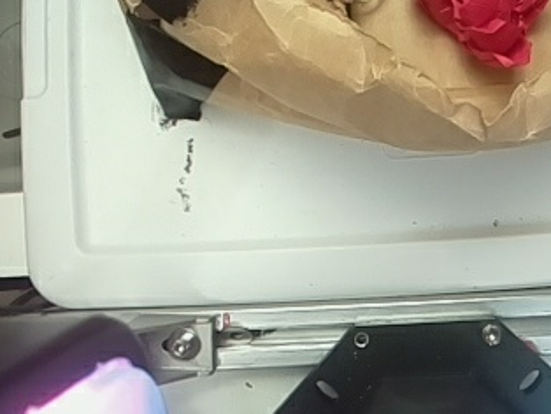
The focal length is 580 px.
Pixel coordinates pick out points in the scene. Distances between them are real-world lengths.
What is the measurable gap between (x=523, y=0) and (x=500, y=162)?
0.248ft

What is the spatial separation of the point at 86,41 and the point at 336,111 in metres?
0.17

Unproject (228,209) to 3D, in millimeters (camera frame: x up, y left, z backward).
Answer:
(-1, 23, -287)

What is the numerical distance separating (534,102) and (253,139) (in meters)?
0.16

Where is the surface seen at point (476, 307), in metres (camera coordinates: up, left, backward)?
(-0.048, -0.094, -0.269)

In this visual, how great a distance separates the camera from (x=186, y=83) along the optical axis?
25.4 cm

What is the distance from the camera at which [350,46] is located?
155mm

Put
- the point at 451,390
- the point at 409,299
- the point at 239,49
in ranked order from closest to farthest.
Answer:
the point at 239,49 → the point at 451,390 → the point at 409,299

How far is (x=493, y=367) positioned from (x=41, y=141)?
0.24 metres

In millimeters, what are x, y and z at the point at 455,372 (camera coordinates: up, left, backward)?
(-74, -79, -256)

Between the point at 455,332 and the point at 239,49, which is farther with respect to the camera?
the point at 455,332

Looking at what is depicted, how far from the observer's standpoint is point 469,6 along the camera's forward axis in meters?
0.22

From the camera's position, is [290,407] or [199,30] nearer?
[199,30]

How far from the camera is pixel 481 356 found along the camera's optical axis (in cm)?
25.8

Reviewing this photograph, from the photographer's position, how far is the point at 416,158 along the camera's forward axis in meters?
0.27

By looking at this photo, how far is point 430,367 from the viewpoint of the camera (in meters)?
0.26

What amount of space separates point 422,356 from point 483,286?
4.4cm

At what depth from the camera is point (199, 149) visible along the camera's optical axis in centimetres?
28.9

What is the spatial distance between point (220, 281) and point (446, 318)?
10.9 cm

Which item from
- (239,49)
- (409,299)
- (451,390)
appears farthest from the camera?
(409,299)

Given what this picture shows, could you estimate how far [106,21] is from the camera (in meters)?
0.29

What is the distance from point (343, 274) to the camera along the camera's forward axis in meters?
0.28
